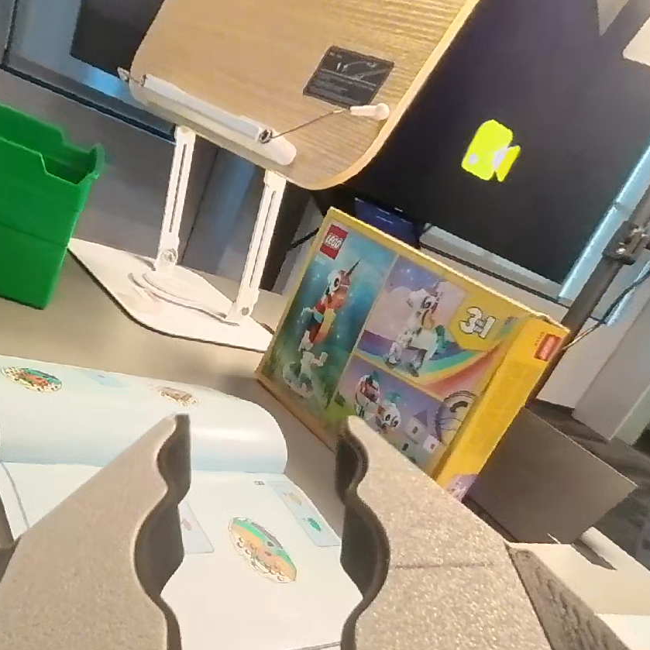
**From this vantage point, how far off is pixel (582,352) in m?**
~5.08 meters

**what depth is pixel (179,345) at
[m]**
~0.51 meters

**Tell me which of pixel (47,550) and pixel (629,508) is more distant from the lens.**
Pixel (629,508)

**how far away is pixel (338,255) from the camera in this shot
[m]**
~0.47 meters

